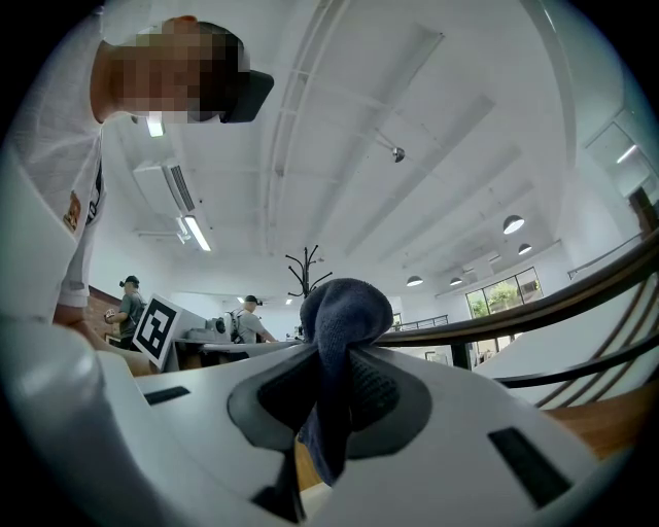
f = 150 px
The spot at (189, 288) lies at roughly 4303 millimetres from the camera.
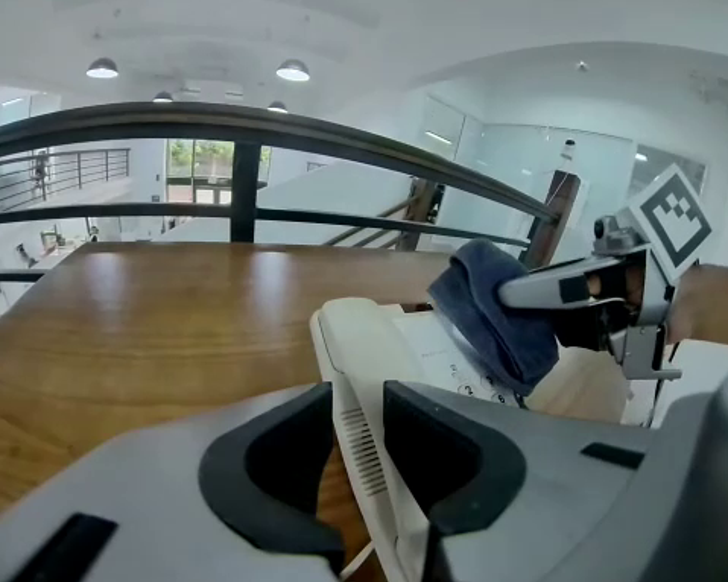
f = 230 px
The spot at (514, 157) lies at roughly 3717 millimetres from the camera.
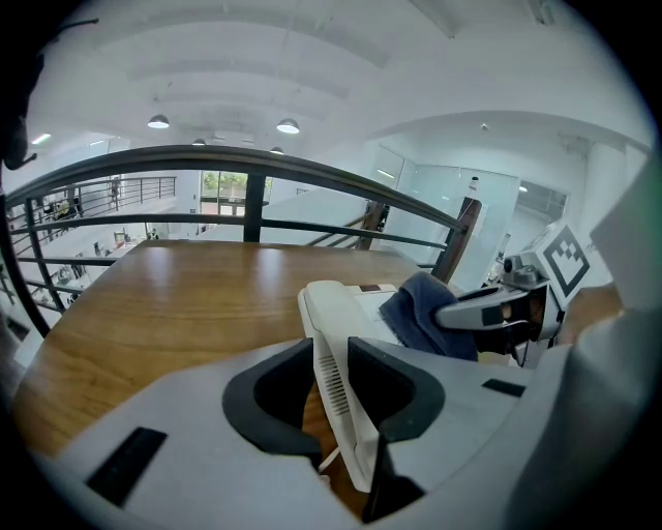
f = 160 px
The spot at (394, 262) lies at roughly 618 millimetres from the camera.
